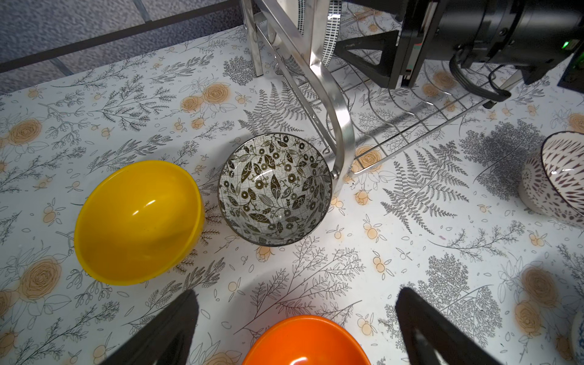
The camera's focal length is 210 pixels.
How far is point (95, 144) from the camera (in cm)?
28.6
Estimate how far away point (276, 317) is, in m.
0.219
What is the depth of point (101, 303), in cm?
21.7
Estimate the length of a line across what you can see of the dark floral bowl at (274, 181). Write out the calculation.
True span: about 11.8 cm
Opposite edges: (218, 189), (331, 189)
Span in the image = 331 - 218 = 113 px
